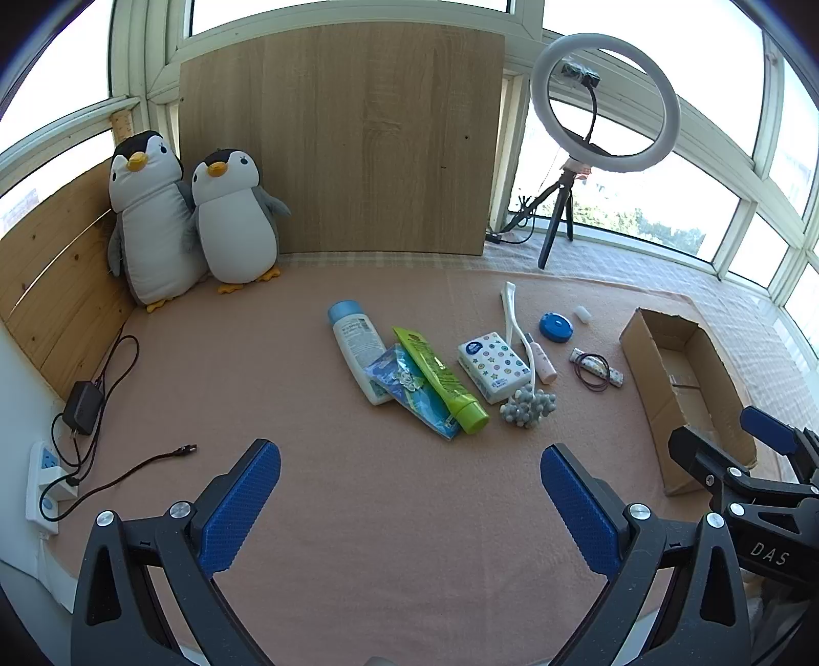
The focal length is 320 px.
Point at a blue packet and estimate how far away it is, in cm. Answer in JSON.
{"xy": [393, 371], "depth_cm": 32.2}
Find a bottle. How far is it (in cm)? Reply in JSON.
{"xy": [359, 343], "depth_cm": 34.3}
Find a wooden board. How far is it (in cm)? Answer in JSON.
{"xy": [368, 126], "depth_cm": 39.6}
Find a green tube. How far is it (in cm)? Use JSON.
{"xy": [461, 403], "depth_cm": 29.2}
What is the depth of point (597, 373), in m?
0.360
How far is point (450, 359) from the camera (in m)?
0.371
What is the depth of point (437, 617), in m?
0.184
